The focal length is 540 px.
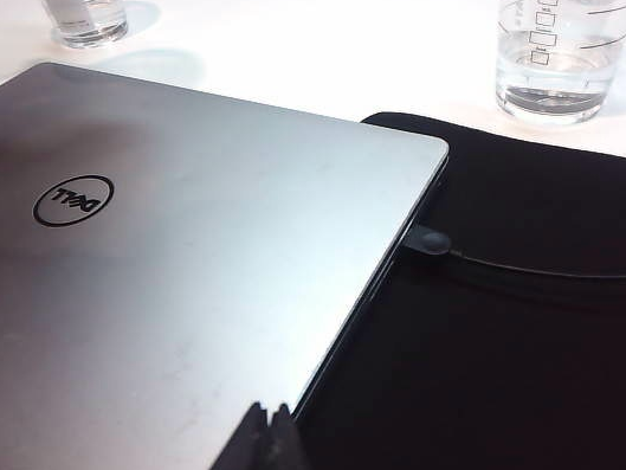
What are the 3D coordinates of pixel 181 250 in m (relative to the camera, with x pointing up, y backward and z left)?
(-0.007, -0.244, 0.059)

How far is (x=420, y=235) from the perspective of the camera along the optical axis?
9.52 inches

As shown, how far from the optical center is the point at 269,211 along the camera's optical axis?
25.7 centimetres

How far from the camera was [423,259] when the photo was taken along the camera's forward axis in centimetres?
23.9

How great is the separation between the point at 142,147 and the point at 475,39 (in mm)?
270

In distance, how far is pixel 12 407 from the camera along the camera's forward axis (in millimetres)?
196

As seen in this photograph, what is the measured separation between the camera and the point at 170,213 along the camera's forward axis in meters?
0.26

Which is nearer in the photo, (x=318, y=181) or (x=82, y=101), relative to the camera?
(x=318, y=181)

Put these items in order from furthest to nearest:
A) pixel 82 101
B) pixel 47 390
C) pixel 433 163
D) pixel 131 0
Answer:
pixel 131 0 → pixel 82 101 → pixel 433 163 → pixel 47 390

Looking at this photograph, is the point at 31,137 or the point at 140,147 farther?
the point at 31,137

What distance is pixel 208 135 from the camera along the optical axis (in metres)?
0.31

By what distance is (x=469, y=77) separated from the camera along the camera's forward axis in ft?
1.23

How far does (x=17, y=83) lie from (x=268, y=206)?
25.5 centimetres

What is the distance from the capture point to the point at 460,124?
33.6cm

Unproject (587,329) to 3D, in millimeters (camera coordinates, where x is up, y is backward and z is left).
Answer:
(-37, -210, -107)

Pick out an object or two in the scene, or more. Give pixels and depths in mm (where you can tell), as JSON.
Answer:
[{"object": "cable", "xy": [553, 272]}, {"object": "black mat", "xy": [529, 339], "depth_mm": 210}]

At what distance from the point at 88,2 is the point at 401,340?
1.325 ft

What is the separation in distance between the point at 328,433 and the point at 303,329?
0.124 ft
